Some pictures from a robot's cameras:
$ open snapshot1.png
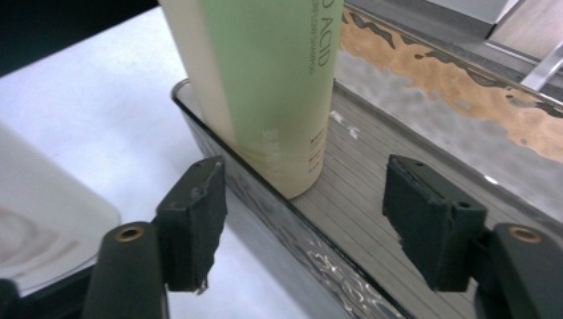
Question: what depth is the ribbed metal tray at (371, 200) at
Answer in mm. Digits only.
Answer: 213

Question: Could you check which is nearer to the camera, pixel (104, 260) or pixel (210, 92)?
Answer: pixel (104, 260)

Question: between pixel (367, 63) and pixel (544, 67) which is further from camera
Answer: pixel (544, 67)

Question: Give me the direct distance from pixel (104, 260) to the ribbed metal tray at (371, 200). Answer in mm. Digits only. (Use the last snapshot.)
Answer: 187

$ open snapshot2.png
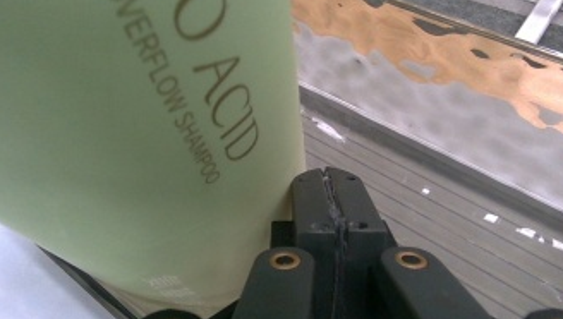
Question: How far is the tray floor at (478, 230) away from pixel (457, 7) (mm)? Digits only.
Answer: 1316

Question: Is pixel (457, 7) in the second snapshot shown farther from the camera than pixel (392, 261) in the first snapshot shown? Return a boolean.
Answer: True

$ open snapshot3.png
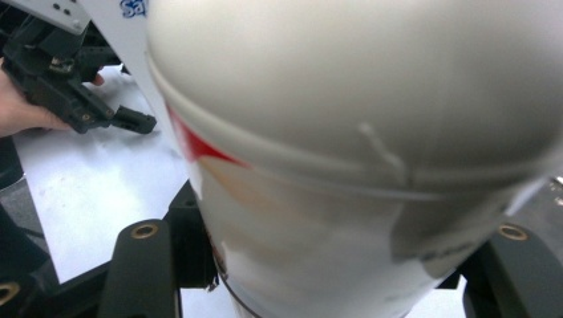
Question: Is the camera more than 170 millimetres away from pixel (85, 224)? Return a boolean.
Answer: True

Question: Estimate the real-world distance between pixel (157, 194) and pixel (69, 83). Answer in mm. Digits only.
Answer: 131

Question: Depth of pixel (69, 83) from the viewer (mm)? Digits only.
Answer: 266

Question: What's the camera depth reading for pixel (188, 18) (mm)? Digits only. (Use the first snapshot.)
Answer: 106

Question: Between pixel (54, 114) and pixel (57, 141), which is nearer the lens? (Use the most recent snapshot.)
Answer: pixel (54, 114)

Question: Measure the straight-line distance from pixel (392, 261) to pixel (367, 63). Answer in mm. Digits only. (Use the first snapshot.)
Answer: 159

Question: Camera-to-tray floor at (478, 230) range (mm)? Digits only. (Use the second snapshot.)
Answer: 174

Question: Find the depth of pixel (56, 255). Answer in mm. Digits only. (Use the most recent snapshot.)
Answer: 248

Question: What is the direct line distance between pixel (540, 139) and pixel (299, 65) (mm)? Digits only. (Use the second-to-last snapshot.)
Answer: 132

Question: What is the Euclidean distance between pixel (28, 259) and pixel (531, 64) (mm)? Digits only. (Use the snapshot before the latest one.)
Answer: 241

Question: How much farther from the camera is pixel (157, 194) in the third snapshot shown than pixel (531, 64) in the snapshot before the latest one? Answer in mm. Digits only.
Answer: 136

